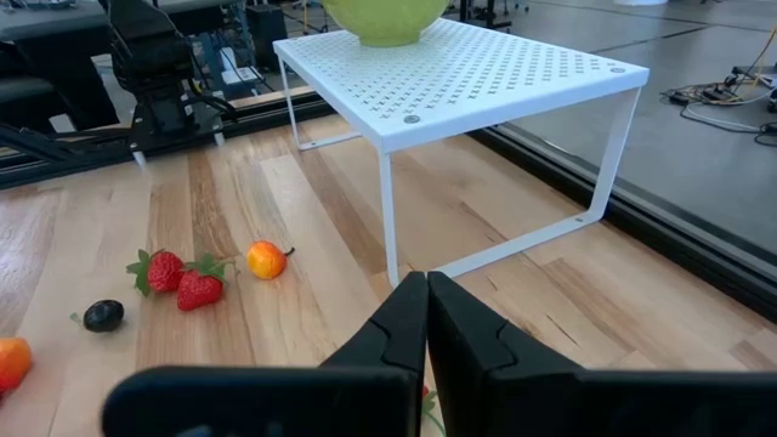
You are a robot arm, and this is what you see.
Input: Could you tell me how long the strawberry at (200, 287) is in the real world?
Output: 4 centimetres
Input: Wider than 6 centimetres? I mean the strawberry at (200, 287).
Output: no
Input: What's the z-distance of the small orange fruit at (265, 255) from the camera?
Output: 33 centimetres
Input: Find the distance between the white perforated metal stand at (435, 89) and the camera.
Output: 28 centimetres
